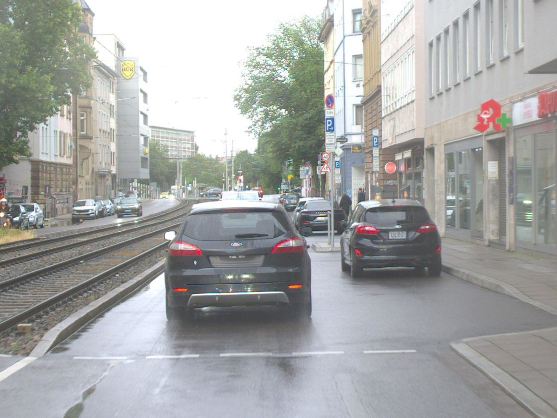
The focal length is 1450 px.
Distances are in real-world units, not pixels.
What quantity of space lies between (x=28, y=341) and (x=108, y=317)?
1765mm

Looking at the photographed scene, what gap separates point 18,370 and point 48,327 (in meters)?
4.45

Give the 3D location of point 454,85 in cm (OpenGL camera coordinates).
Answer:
(577, 401, -4760)

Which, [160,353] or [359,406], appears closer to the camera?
[359,406]

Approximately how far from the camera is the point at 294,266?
1679 centimetres

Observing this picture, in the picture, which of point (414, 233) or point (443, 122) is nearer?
point (414, 233)

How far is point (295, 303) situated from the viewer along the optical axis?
1686cm

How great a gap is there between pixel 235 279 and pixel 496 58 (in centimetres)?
2273

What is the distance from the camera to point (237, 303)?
684 inches

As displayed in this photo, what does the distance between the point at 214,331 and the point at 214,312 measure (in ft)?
0.93

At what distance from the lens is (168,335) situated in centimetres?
1588

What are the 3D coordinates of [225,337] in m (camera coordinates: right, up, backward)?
(-0.61, -1.45, -16.57)

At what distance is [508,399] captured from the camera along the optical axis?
10.6m

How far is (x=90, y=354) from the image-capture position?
13836 mm

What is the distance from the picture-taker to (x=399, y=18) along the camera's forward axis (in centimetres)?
6348

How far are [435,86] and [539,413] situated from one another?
42.3 meters

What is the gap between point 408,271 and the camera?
27717 millimetres

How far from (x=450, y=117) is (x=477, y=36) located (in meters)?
6.67

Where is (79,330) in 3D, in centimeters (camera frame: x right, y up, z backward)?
(-222, -135, -1613)

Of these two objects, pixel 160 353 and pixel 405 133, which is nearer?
pixel 160 353

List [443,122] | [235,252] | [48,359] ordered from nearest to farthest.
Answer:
[48,359] < [235,252] < [443,122]

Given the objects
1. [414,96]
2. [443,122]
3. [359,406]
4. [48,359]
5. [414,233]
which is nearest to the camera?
[359,406]

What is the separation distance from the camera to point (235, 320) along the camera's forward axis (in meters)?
16.9
